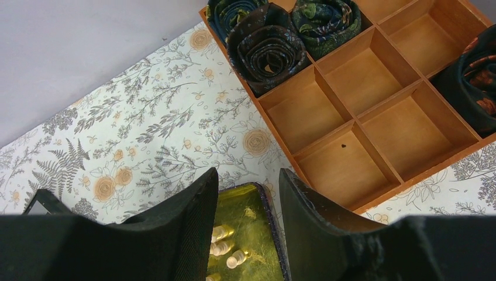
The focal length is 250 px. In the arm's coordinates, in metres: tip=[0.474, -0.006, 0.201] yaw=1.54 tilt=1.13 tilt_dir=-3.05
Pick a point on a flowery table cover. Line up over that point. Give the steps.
Flowery table cover: at (168, 123)
Spot straight below the gripper: (288, 190)
Error right in the image ≈ -0.186 m
Error up in the image ≈ 0.108 m
Image right, in the arm's axes = (cos(yaw), sin(yaw)) = (cos(1.54), sin(1.54)) = (0.031, 1.000)
Image up, in the arm's axes = (-sin(yaw), cos(yaw)) = (-1.000, 0.031)
Move = error right · image right + error up · image up = -0.186 · (0.031, 1.000) + 0.108 · (-1.000, 0.031) = (-0.114, -0.183) m
Target = tip + move = (0.474, -0.006) + (-0.114, -0.183) = (0.360, -0.189) m
Length of the move = √((-0.114)² + (-0.183)²) = 0.216 m
Already lined up (within 0.02 m)? 0.216 ≥ 0.02, so no
